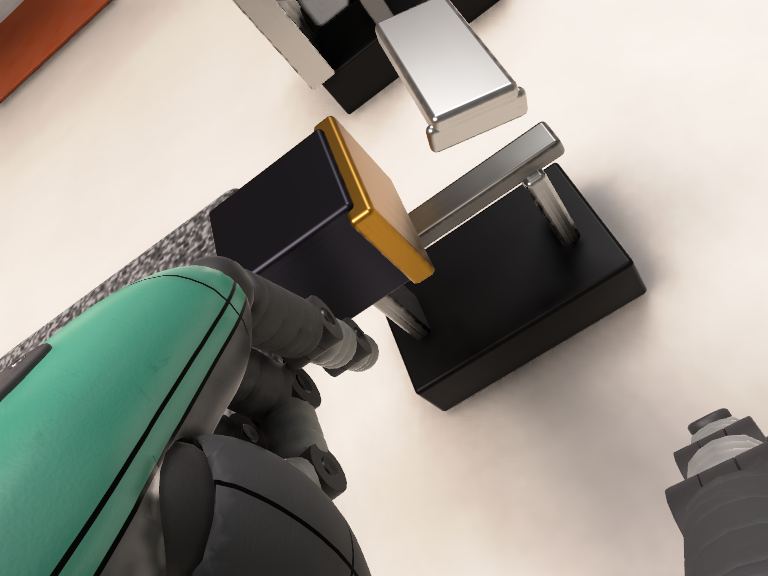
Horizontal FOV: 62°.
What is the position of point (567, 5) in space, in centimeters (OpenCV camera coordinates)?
(10.2, -15.7, 35.6)

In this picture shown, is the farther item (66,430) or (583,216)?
(583,216)

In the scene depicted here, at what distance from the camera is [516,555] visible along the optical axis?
0.241 metres

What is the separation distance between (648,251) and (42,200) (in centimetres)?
55.4

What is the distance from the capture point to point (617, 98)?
310 millimetres

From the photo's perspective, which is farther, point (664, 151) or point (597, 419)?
point (664, 151)

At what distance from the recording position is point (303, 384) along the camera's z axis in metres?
0.185

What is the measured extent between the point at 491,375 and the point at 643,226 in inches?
3.57

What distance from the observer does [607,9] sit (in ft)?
1.112

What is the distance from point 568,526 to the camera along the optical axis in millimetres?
236

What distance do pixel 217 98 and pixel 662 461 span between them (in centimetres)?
42.8

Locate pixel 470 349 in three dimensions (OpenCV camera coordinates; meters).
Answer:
(0.035, 0.025, 0.259)

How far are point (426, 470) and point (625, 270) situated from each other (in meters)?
0.117

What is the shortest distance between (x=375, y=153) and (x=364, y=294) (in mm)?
182

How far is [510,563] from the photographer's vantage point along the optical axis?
9.48 inches

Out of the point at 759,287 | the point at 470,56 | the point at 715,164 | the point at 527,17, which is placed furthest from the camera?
the point at 527,17

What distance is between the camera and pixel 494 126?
17.6 cm

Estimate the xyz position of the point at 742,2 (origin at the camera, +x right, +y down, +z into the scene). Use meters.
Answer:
(0.166, -0.132, 0.297)

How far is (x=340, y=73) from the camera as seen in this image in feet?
1.280

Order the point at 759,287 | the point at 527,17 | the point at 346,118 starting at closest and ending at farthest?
1. the point at 759,287
2. the point at 527,17
3. the point at 346,118

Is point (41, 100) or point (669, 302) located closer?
point (669, 302)

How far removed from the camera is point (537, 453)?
0.254m

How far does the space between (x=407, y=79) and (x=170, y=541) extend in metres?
0.139
